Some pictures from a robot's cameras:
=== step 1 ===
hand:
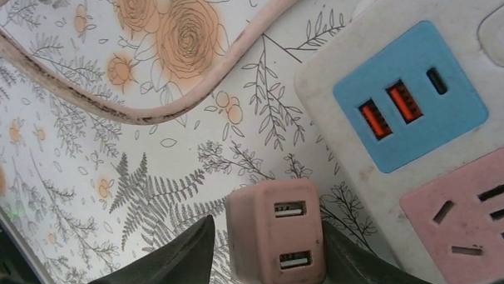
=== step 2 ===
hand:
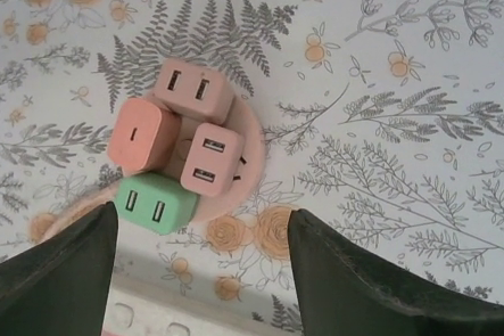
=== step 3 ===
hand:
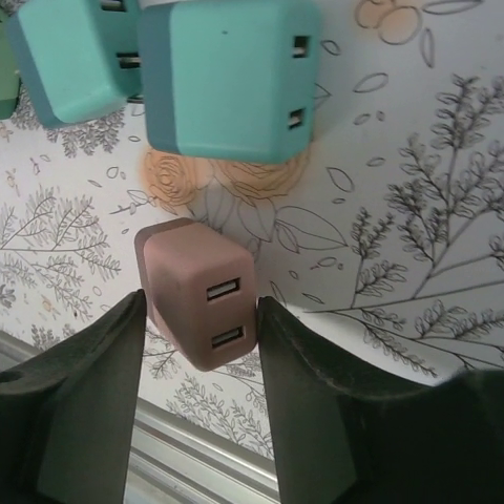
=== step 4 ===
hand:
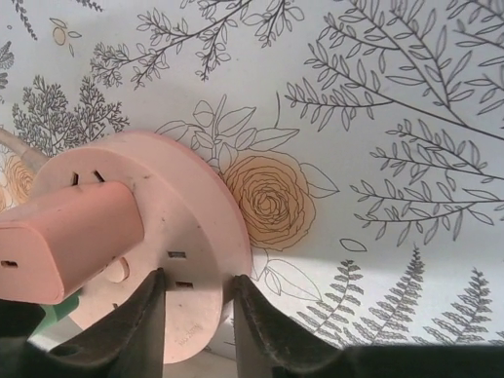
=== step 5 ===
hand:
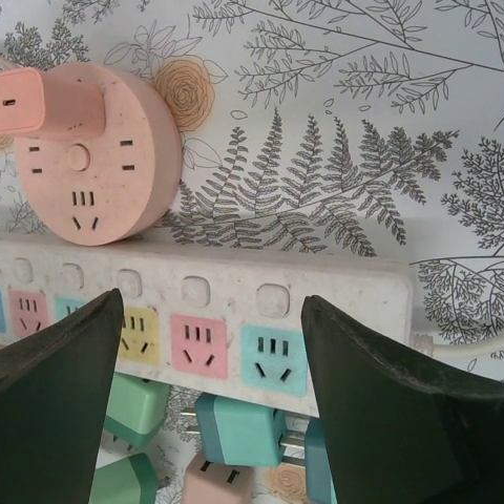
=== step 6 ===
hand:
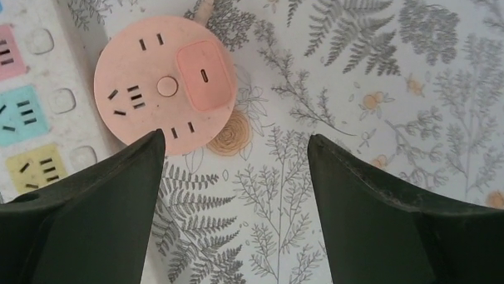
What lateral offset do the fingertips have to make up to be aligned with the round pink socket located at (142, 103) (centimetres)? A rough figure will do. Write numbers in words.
seven centimetres to the left
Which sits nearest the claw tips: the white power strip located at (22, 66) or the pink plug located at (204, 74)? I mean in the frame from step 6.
the pink plug
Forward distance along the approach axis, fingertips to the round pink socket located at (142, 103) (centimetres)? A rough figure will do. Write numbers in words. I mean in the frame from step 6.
six centimetres
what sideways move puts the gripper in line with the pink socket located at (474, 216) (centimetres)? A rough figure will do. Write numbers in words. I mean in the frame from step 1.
six centimetres to the right
